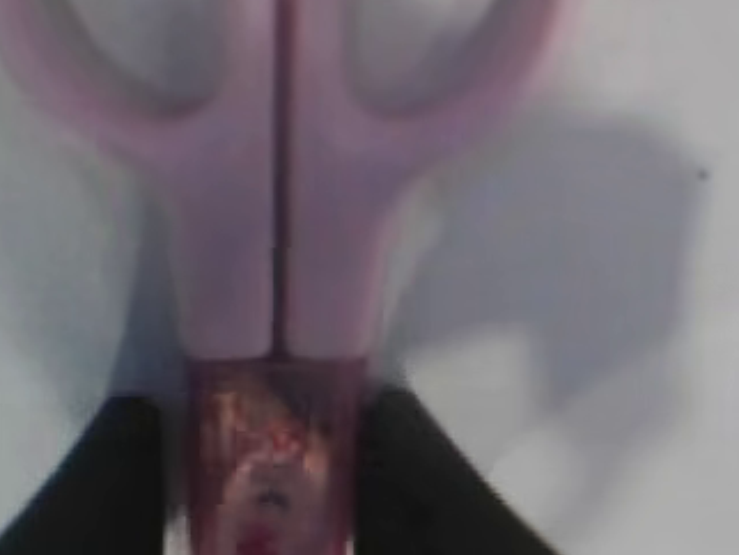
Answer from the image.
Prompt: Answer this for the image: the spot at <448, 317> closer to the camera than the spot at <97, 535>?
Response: No.

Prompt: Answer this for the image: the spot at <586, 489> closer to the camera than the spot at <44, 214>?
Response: No.

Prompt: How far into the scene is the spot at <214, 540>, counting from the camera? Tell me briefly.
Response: The spot at <214, 540> lies at roughly 113mm from the camera.

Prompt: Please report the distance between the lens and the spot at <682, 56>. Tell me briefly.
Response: The scene depth at the spot at <682, 56> is 106mm.

